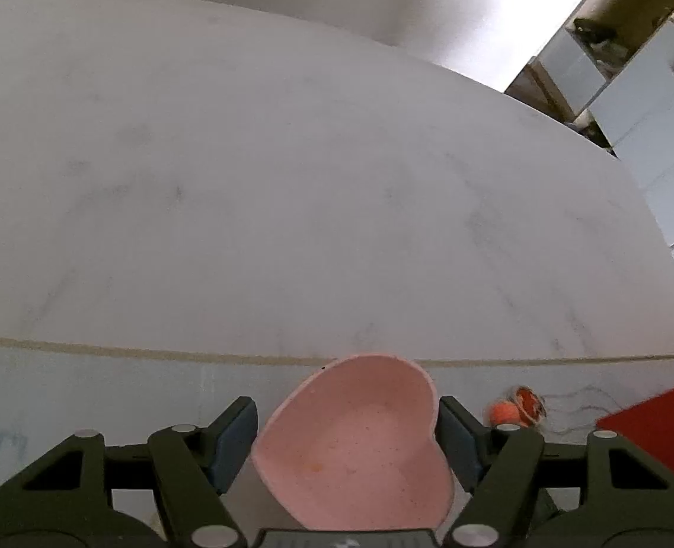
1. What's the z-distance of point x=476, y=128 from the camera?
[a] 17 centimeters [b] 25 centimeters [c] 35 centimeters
c
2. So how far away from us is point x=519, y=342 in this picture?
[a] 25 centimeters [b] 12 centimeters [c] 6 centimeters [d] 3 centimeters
a
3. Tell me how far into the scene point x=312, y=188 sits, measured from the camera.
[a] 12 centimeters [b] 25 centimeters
b
